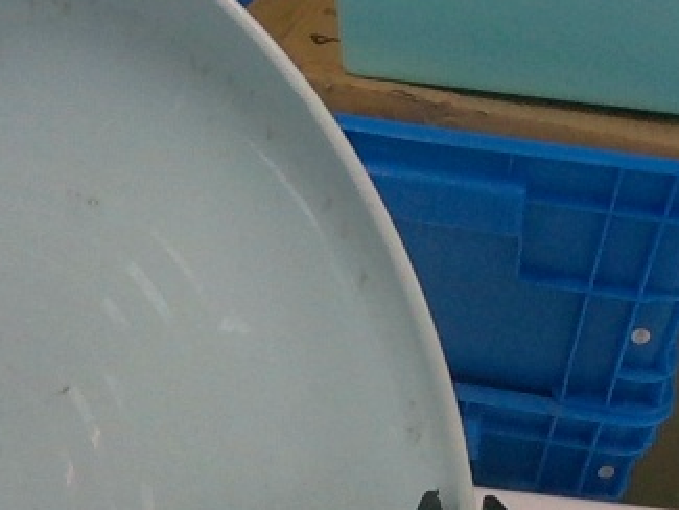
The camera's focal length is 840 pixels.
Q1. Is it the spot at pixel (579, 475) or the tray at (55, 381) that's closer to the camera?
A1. The tray at (55, 381) is the nearer one.

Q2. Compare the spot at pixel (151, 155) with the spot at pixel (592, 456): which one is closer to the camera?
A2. Pretty sure it's the spot at pixel (151, 155).

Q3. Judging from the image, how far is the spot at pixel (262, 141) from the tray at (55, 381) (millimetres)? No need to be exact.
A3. Close to 48 mm.

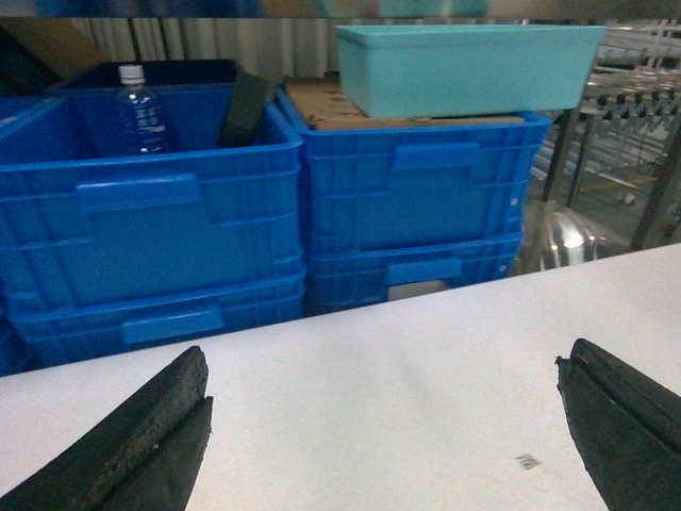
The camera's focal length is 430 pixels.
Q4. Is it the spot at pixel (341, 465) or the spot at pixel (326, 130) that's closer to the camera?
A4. The spot at pixel (341, 465) is the nearer one.

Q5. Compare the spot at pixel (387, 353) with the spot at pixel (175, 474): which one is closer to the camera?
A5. Pretty sure it's the spot at pixel (175, 474).

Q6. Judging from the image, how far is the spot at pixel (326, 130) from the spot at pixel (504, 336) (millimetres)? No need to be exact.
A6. Close to 311 mm.

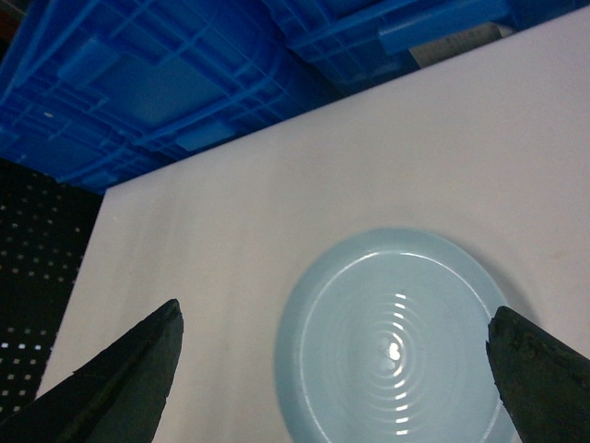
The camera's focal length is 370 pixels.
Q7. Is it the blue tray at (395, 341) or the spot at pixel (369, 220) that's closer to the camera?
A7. The blue tray at (395, 341) is the nearer one.

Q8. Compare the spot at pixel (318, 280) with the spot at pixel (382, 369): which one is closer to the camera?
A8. Pretty sure it's the spot at pixel (382, 369).

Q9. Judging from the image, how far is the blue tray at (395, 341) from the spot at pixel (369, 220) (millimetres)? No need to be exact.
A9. Close to 102 mm.

